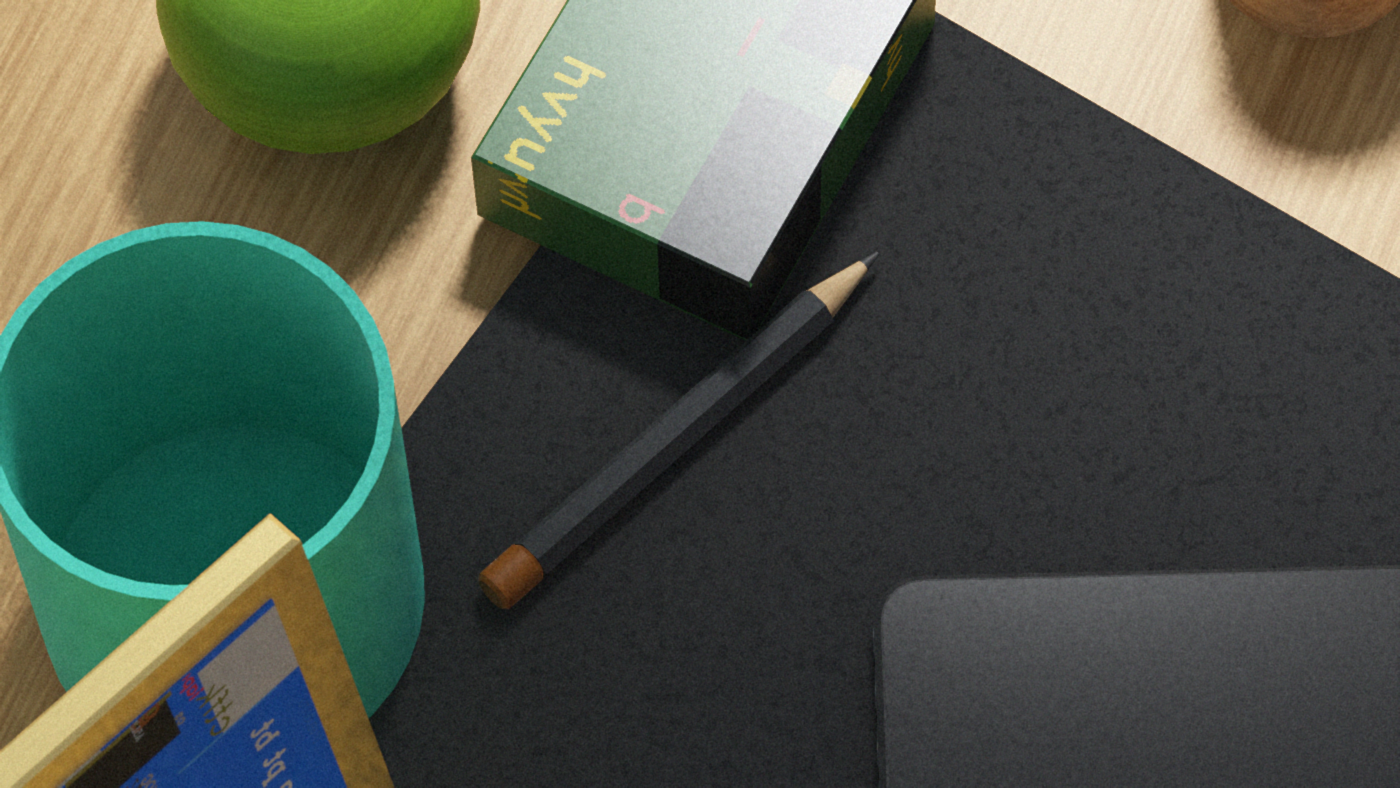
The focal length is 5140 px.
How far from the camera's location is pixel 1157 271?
3.695 ft

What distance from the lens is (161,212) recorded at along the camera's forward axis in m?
1.138

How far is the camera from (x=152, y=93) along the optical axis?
115.1 centimetres

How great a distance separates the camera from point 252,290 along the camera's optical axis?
1045 millimetres

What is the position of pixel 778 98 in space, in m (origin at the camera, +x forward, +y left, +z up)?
(1.113, -0.017, 0.064)

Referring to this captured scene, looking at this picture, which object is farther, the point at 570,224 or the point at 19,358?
the point at 570,224

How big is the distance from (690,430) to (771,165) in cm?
6.0

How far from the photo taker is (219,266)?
1.038m

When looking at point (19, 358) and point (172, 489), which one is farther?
point (172, 489)

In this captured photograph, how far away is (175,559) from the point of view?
3.595ft

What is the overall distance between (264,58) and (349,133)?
1.10 inches

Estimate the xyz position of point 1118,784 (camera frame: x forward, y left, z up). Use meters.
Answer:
(1.067, -0.087, -0.081)

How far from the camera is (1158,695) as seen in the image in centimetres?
107.5

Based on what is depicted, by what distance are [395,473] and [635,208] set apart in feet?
0.358

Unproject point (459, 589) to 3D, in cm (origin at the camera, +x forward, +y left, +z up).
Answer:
(109.7, 5.1, -4.2)

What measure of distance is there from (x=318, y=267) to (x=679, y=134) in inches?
4.60

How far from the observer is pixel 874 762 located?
107.9 cm

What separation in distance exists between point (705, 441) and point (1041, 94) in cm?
11.3

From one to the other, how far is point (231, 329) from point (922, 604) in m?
0.156

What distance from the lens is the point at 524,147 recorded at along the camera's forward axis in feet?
3.636
